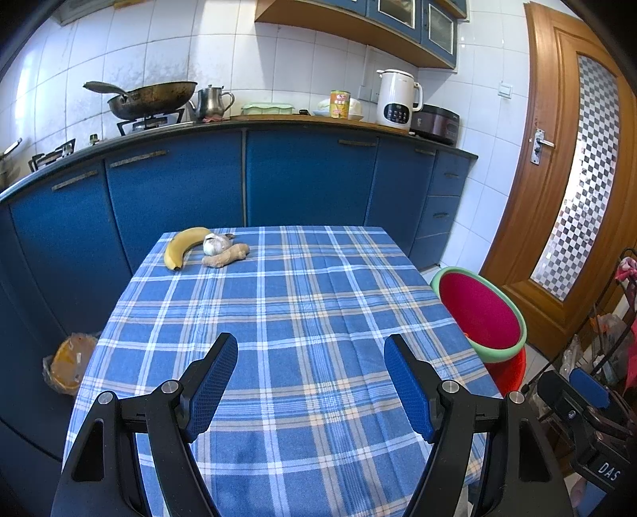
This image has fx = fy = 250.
Prompt: Estimate how far the surface at <202, 316> lies from the surface at <483, 241> in the physical scene. Measure in cm.
Response: roughly 146.0 cm

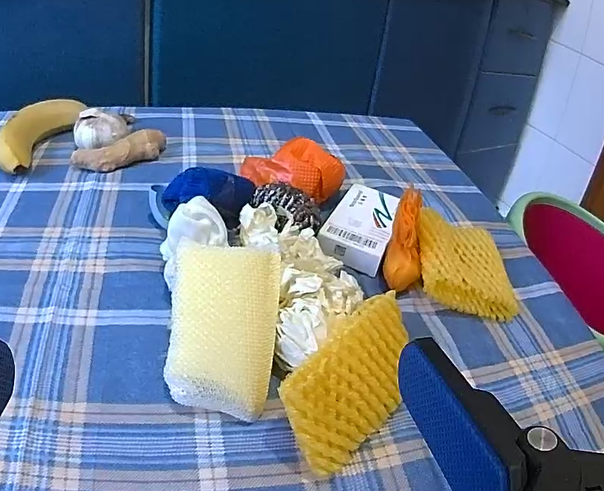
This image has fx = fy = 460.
Prompt: Estimate how far the surface at <101, 85> lies from the surface at <557, 291> in the physical scene. Measure in cm.
Response: roughly 62.2 cm

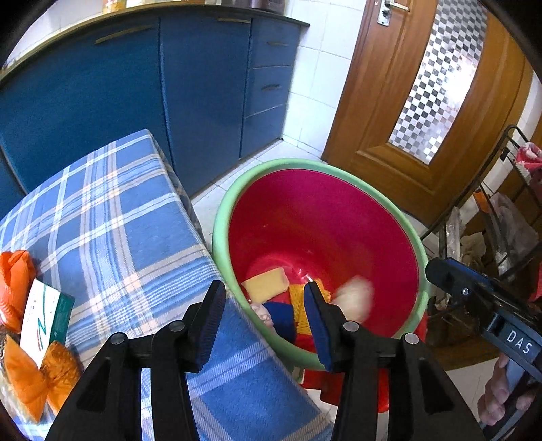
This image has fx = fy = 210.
Prompt: Estimate how far the surface at <329, 242> lies from the surface at <312, 127> in the physical scene. Measure in cm.
Response: roughly 96.9 cm

